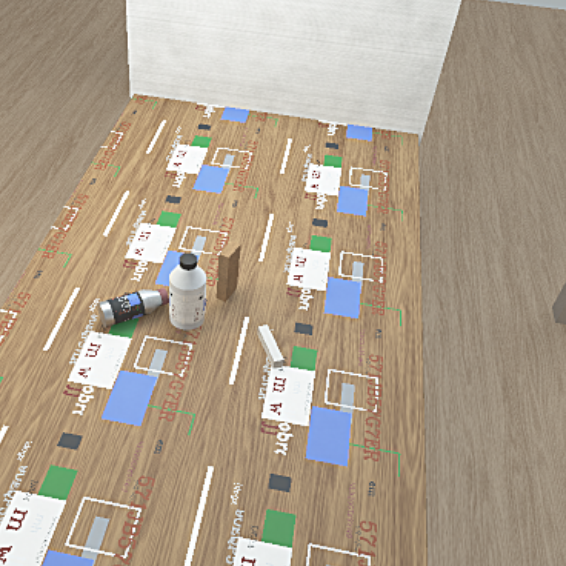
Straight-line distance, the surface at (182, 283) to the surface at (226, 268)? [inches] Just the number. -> 4.1
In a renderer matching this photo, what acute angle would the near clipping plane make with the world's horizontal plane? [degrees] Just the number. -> 48
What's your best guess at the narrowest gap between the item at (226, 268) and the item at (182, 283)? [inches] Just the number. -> 1.6
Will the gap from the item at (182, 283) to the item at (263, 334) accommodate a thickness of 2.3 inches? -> yes
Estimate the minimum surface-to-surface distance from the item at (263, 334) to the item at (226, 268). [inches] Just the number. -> 3.7
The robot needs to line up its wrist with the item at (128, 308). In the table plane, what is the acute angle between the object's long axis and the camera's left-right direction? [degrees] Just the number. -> 30
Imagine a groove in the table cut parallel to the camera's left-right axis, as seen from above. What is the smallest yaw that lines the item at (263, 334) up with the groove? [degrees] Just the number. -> 69
